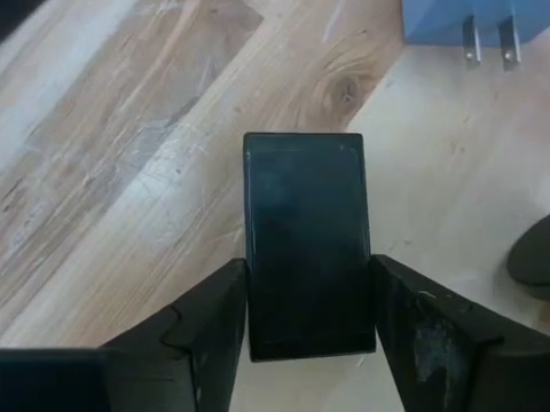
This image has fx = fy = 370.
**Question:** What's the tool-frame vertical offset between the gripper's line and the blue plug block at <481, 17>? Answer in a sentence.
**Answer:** To line the gripper up with the blue plug block at <481, 17> in its own frame, it must move 72 mm up.

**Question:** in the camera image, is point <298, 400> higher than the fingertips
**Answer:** No.

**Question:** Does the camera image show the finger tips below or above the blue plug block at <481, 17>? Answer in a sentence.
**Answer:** In the camera image, the finger tips are below the blue plug block at <481, 17>.

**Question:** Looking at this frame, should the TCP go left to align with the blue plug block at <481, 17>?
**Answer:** No.

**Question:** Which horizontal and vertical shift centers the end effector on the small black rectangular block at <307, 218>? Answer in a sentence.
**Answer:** For the TCP to aim directly at the small black rectangular block at <307, 218>, the required in-plane correction is 2 mm to the left and 18 mm up.

